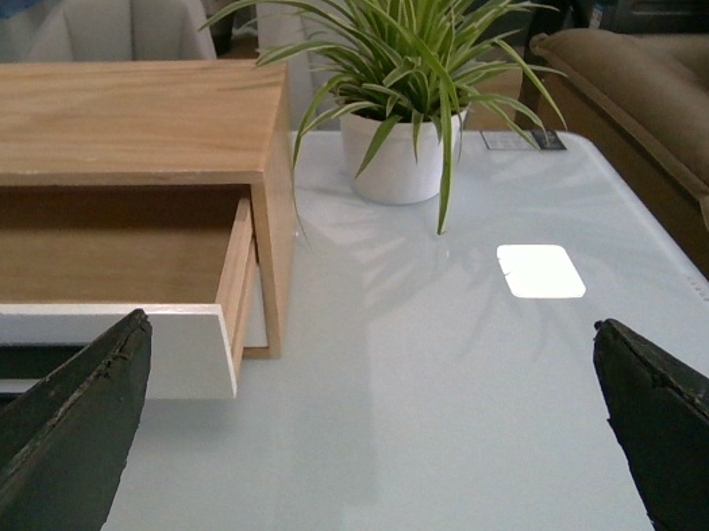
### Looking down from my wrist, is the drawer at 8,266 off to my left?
Yes.

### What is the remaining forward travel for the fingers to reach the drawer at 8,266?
0.291 m.

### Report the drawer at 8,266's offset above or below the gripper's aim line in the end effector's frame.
0.195 m down.

